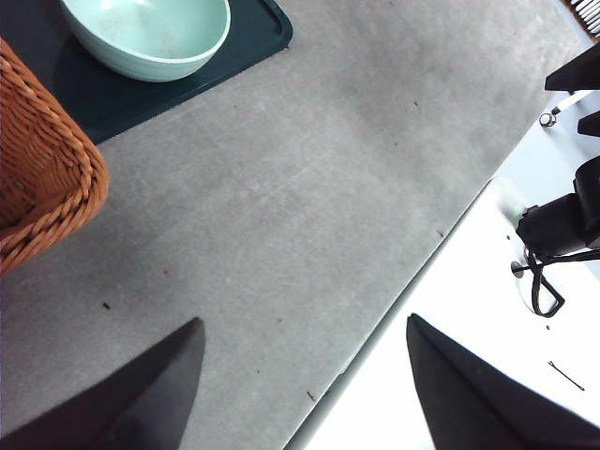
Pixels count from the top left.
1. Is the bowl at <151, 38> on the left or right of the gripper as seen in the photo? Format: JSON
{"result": "left"}
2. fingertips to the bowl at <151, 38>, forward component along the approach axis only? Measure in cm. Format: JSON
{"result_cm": 28.6}
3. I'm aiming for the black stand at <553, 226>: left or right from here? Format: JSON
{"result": "right"}
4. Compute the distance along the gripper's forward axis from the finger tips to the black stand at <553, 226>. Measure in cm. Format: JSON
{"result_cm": 32.9}
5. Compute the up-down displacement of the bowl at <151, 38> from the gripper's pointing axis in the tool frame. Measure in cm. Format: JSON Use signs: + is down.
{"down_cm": -9.2}
